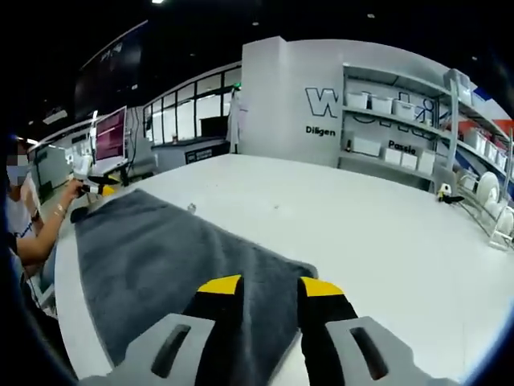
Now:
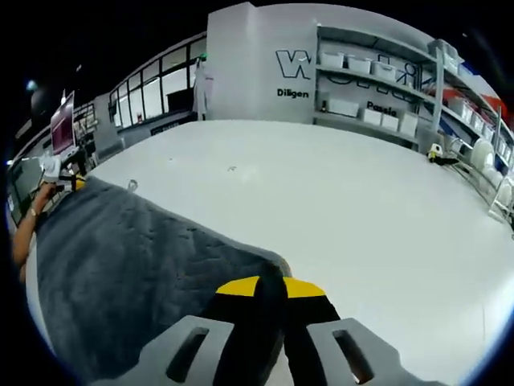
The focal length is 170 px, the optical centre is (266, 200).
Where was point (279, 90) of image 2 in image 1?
[307, 127]
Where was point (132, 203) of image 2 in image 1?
[198, 224]
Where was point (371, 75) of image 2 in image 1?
[392, 115]
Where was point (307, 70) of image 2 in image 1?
[334, 109]
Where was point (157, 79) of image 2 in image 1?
[191, 101]
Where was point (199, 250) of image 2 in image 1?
[261, 262]
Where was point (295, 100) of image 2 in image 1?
[322, 138]
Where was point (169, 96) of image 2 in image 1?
[202, 120]
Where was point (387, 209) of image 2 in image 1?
[386, 244]
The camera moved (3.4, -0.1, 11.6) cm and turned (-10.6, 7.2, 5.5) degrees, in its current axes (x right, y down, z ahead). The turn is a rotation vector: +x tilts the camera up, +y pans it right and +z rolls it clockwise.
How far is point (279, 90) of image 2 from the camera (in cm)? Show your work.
Same point in image 1: (307, 127)
Lens distortion: too large to triangulate
Depth by eye ≈ 207.7 cm
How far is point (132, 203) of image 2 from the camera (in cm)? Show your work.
Same point in image 1: (198, 224)
Lens distortion: too large to triangulate
Depth by eye ≈ 22.3 cm
